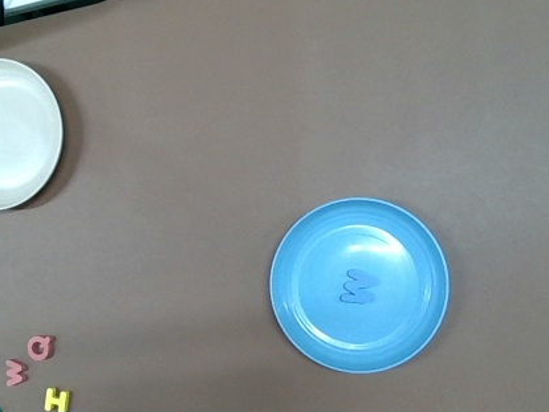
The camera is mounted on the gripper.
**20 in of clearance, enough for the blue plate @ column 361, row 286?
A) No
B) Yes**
B) Yes

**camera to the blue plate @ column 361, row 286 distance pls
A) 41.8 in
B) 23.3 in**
B) 23.3 in

